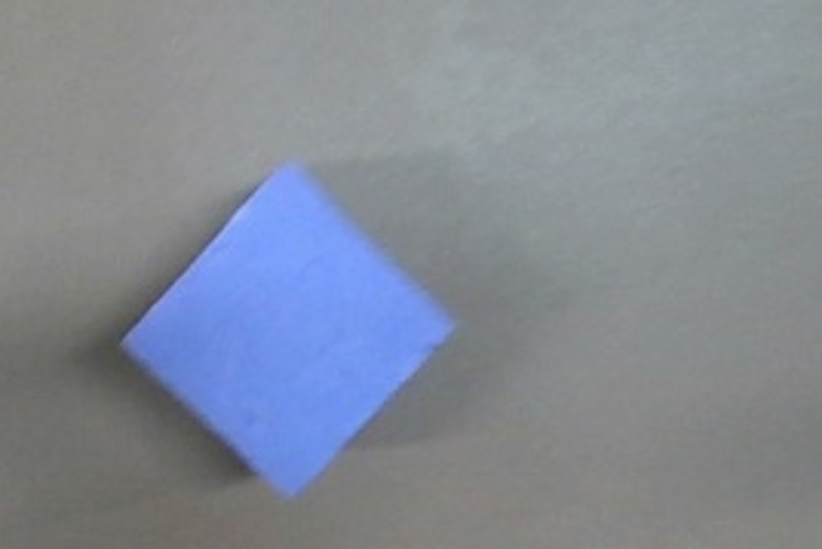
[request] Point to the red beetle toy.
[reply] Red beetle toy not found.
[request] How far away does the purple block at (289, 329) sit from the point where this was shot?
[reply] 0.293 m.
